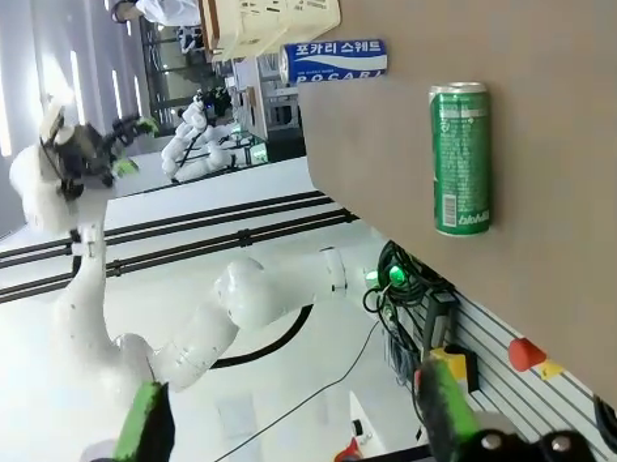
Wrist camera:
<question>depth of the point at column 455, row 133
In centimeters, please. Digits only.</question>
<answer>39.1</answer>
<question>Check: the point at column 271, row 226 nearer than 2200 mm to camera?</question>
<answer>Yes</answer>
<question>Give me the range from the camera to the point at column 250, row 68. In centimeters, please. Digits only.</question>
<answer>332.2</answer>
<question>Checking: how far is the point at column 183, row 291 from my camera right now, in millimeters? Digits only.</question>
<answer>1830</answer>
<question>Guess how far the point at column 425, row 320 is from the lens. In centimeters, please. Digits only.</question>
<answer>84.4</answer>
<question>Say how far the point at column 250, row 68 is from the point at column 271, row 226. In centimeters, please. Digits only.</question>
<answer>204.5</answer>
